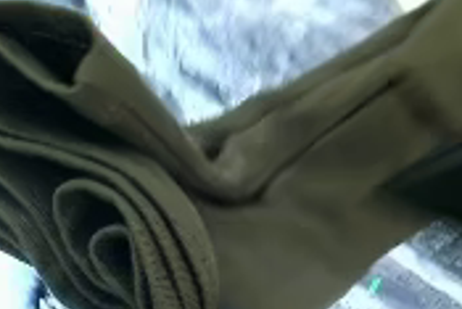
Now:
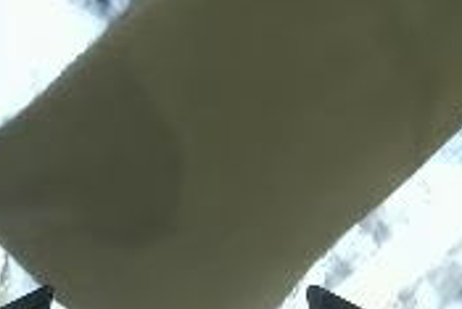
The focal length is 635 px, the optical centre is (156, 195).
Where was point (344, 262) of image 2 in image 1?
out of view
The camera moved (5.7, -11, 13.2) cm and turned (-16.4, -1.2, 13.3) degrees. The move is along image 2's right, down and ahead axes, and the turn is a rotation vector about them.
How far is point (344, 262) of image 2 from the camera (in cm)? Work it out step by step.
Same point in image 1: out of view, so can't triangulate
Depth by eye ≈ 29.0 cm
